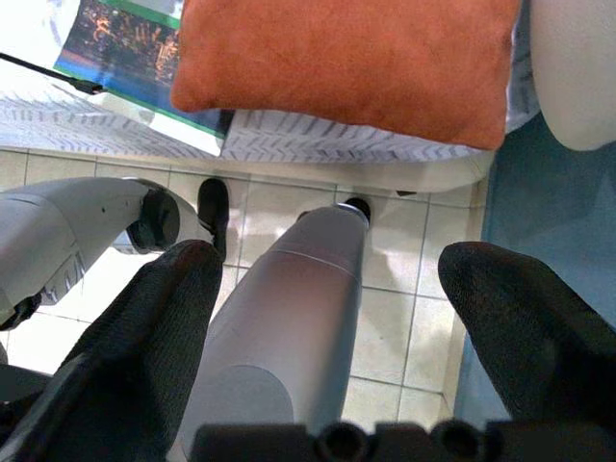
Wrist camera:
1. Length of the straight line joining point (182, 308) and the tiled floor near (385, 318)? Use a full sentence.
Going straight from point (182, 308) to the tiled floor near (385, 318) covers 73 cm.
2. Could you figure out which of the tiled floor near (385, 318) and point (25, 212) is farther away? Use a full sentence.
Comparing how far the tiled floor near (385, 318) and point (25, 212) are from the camera, the farther is the tiled floor near (385, 318).
3. Which is nearer to us in this shot, point (483, 322) or point (589, 327)? Use a full sentence.
In this photo, of point (483, 322) and point (589, 327), the one closer to the camera is point (589, 327).
4. What is the distance between point (575, 311) and point (483, 322), measured point to point? Tell me briefly.
distance from point (575, 311) to point (483, 322) is roughly 2 cm
